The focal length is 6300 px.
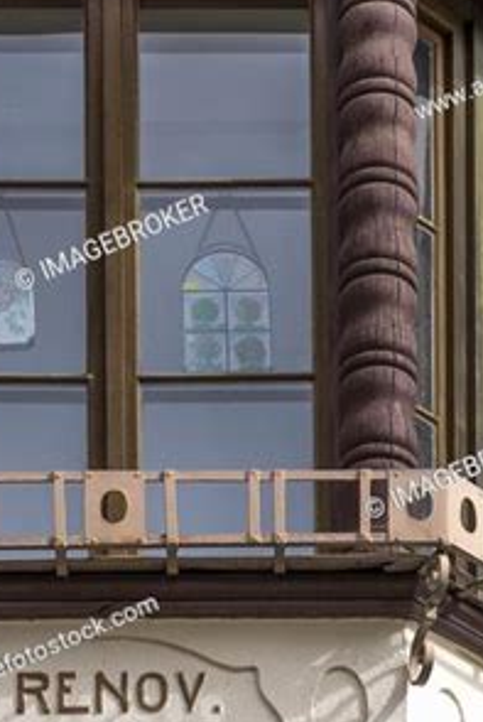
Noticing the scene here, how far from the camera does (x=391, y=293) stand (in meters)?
15.6

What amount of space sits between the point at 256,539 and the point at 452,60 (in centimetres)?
184

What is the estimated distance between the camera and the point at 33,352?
16.0 m

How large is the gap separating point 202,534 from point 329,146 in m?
1.13

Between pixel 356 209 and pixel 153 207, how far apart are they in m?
0.63

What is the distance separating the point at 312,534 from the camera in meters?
15.5

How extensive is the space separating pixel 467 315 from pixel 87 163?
107cm

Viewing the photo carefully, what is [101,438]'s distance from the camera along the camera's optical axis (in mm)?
15909

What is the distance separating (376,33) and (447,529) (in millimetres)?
1341

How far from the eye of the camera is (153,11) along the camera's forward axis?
53.2 feet

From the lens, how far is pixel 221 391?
16.0 metres

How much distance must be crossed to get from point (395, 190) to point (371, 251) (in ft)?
0.58

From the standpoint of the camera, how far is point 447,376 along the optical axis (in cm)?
1628

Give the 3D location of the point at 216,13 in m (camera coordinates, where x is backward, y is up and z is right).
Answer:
(-16.24, 0.89, -0.06)

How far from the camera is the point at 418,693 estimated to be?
1553 centimetres

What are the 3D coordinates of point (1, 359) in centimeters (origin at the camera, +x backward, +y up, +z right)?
(-1602, 0, -61)

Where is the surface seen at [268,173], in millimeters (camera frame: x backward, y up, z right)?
(-16124, 480, 69)

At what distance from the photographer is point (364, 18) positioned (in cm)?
1584
